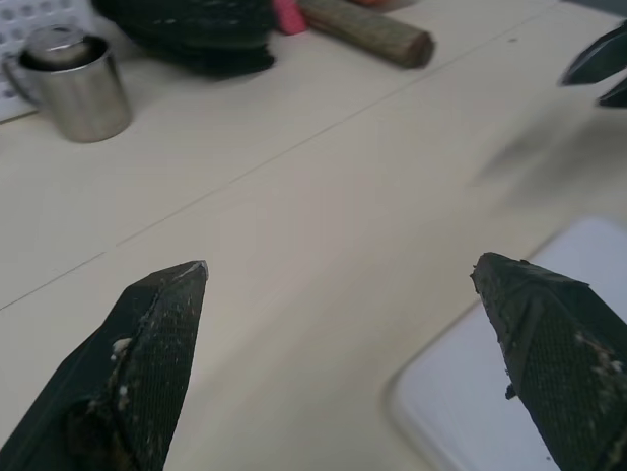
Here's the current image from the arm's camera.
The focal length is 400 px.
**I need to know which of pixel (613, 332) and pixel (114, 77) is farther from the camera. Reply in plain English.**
Pixel (114, 77), by depth.

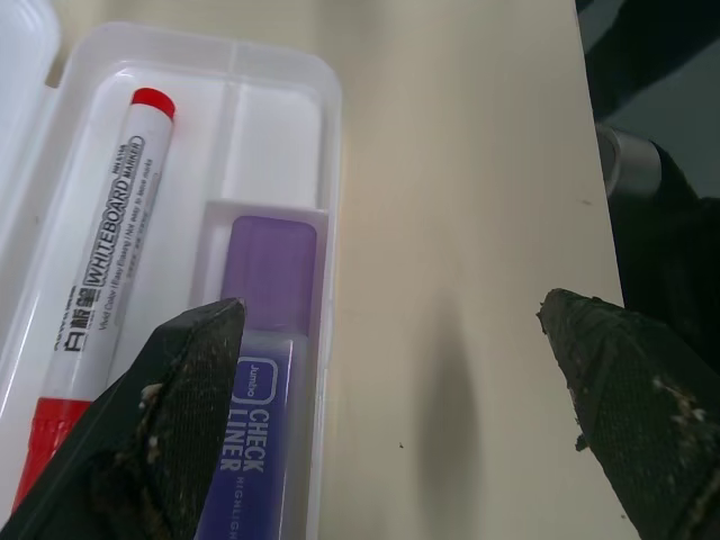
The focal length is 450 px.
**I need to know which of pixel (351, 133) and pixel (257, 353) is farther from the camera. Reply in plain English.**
Pixel (351, 133), by depth.

